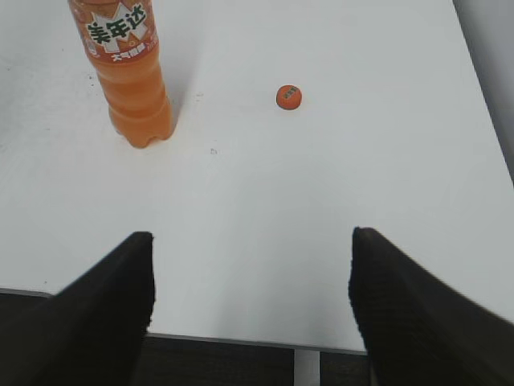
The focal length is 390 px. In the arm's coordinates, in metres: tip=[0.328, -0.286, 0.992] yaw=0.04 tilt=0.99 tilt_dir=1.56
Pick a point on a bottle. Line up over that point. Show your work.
Bottle: at (116, 28)
Going straight down, the gripper lands at: (227, 364)
Offset right in the picture ≈ -0.093 m
Offset up in the picture ≈ 0.212 m
Picture right, in the arm's axes = (cos(yaw), sin(yaw)) = (cos(0.04), sin(0.04)) = (0.999, 0.040)
Picture up, in the arm's axes = (-sin(yaw), cos(yaw)) = (-0.040, 0.999)
Move = offset right × picture right + offset up × picture up = -0.093 × (0.999, 0.040) + 0.212 × (-0.040, 0.999) = (-0.101, 0.208) m
Target = tip + move = (0.328, -0.286) + (-0.101, 0.208) = (0.227, -0.078) m
Distance to move = √((-0.101)² + 0.208²) = 0.231 m
Lined up before moving (within 0.02 m)? 0.231 ≥ 0.02, so no
